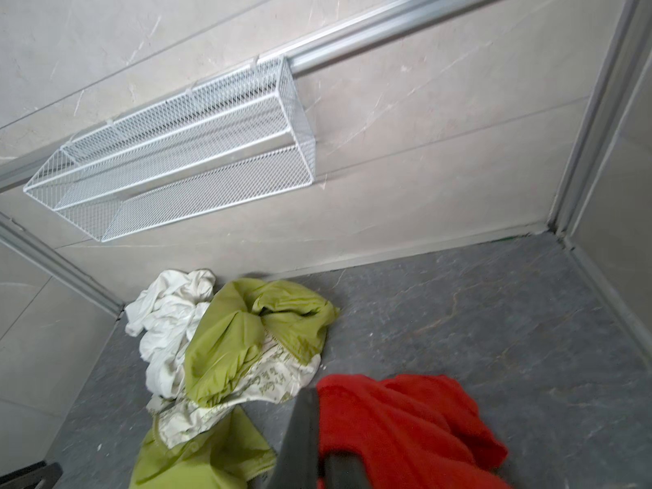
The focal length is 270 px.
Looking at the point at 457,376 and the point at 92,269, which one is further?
the point at 92,269

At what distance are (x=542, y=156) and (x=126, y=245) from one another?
908mm

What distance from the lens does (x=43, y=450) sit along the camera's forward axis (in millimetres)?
630

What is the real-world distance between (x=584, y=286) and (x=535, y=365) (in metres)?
0.165

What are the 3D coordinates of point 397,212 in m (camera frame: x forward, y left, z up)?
(0.573, -0.147, 0.061)

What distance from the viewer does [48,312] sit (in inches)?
27.15

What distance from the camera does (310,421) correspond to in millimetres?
72

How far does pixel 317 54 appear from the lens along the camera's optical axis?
379mm

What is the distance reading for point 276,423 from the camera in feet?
1.570

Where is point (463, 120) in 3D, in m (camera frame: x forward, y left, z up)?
(0.443, -0.219, 0.185)

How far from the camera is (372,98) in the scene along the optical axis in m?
0.428

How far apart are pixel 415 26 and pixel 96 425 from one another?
915 millimetres

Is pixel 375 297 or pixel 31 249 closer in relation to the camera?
pixel 375 297

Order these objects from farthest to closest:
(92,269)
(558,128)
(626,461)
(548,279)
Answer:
(92,269)
(548,279)
(558,128)
(626,461)

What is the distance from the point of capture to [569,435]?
0.366 meters

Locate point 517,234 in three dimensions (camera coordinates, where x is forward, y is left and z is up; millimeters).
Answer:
(580, -397, 19)

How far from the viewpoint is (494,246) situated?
57.2cm

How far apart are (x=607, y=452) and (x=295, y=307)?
18.34 inches

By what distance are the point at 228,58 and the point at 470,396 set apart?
59.5 centimetres

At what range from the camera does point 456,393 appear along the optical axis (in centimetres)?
39.2

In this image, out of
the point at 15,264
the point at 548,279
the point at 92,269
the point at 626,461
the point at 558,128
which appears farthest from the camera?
the point at 92,269

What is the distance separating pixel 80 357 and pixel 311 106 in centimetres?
88.1

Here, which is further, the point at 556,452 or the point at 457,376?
the point at 457,376
